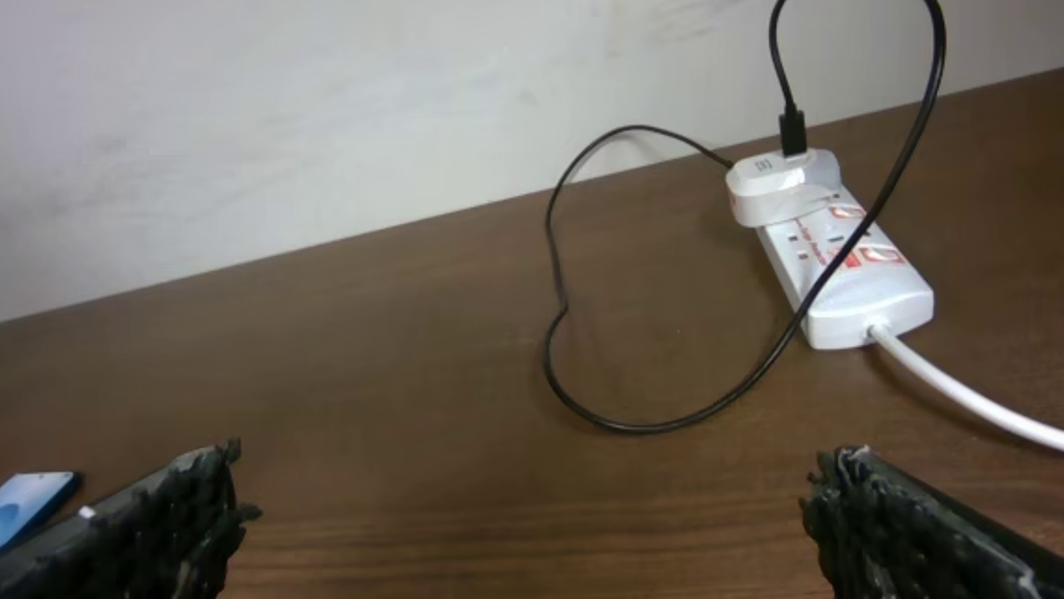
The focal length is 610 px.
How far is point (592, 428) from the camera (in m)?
0.327
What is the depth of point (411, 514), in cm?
31.2
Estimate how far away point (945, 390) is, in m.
0.261
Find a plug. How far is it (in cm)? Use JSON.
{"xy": [781, 185], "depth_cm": 38.5}
